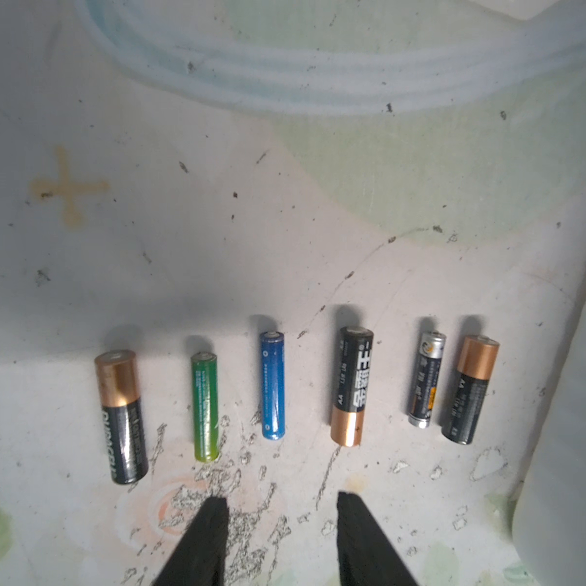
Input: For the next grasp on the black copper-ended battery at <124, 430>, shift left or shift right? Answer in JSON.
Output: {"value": "left"}
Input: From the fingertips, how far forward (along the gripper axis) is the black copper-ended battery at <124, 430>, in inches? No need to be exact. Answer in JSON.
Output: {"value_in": 1}
